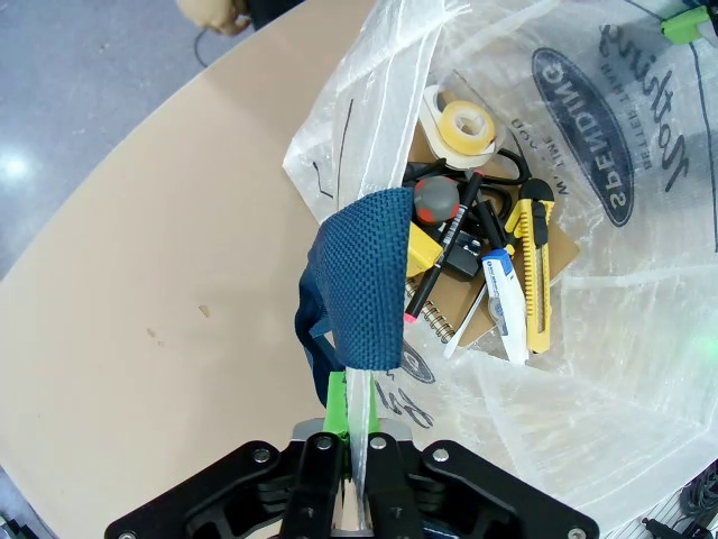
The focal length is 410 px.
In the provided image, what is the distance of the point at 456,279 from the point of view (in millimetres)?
307

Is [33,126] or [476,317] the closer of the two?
[476,317]

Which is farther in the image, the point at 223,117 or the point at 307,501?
the point at 223,117

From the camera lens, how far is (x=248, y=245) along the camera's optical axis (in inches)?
13.74

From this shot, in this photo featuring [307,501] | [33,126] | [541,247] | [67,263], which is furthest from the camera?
[33,126]

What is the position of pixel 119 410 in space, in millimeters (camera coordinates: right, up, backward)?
(-237, -134, -341)

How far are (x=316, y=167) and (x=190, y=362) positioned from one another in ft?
0.68

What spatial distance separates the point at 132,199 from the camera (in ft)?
1.12

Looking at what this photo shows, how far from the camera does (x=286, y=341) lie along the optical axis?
35.1 cm

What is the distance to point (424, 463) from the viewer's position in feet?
0.31

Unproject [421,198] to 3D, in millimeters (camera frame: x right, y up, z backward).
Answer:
(42, 52, -268)

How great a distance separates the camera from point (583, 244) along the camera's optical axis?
297 millimetres

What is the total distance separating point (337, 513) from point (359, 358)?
0.04m

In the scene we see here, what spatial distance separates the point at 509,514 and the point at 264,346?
11.81 inches

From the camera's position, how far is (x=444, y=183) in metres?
0.26

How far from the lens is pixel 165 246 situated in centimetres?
34.4

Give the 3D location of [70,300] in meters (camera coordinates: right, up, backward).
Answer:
(-0.290, -0.025, -0.338)

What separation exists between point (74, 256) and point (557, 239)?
0.45m

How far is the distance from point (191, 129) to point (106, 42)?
1.37m

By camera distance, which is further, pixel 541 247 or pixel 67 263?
pixel 67 263

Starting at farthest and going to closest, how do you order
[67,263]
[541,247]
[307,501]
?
[67,263]
[541,247]
[307,501]

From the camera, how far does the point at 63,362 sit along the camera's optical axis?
0.34m

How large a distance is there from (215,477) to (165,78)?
145.8cm
